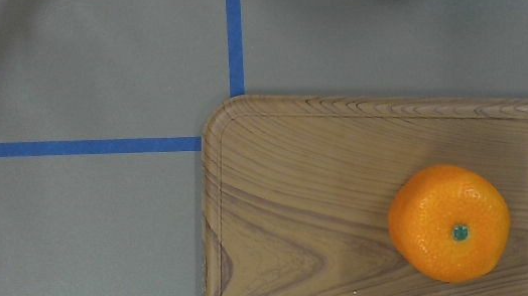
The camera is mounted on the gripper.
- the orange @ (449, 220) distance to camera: 27.8 centimeters
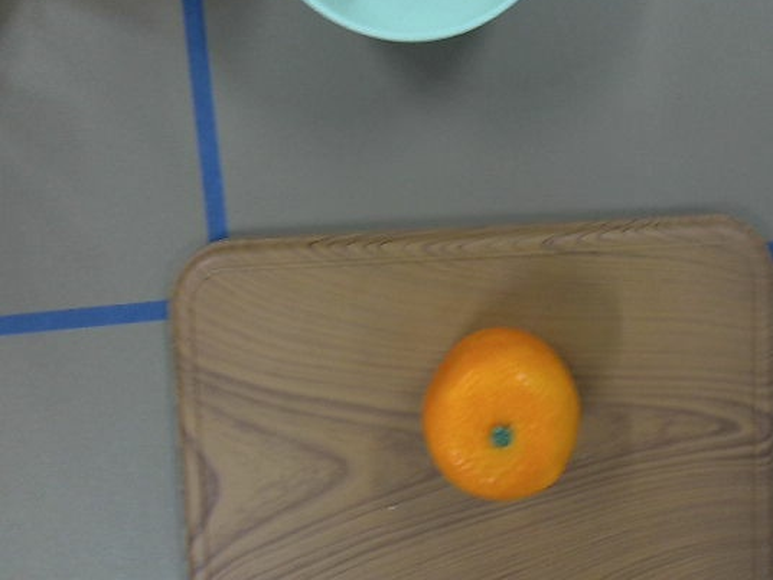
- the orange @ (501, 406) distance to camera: 25.7 centimeters
